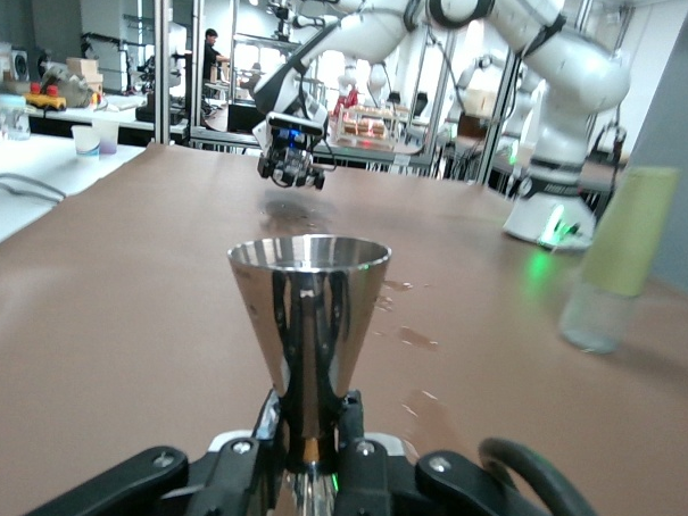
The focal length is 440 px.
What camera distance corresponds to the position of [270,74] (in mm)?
989

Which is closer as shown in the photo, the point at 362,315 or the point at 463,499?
the point at 463,499

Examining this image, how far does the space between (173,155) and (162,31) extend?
372 millimetres

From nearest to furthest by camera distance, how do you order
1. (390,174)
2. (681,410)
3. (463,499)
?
(463,499) < (681,410) < (390,174)

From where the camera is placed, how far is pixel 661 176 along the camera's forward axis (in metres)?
0.50

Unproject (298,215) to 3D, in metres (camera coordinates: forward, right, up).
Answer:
(0.949, -0.098, 0.091)

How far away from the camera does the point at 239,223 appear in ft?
2.76

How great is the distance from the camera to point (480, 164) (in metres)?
1.69

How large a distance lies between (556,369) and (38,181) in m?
1.02

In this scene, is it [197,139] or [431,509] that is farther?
[197,139]

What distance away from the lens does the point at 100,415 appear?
0.35m

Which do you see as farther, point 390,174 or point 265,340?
point 390,174

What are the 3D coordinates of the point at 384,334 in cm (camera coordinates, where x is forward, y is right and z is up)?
(53.6, 5.0, -9.3)

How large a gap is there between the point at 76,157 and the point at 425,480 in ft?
4.38

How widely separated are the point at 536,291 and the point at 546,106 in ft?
1.58

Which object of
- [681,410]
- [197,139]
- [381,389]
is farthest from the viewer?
[197,139]

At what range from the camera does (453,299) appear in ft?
2.18

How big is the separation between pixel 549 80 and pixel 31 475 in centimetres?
103.4

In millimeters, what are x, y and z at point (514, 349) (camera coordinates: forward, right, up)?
(548, 213, -114)

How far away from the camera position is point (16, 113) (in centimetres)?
127.1

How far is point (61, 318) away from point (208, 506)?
0.47m

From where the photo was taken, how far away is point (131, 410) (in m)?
0.36

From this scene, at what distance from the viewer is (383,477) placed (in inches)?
4.12
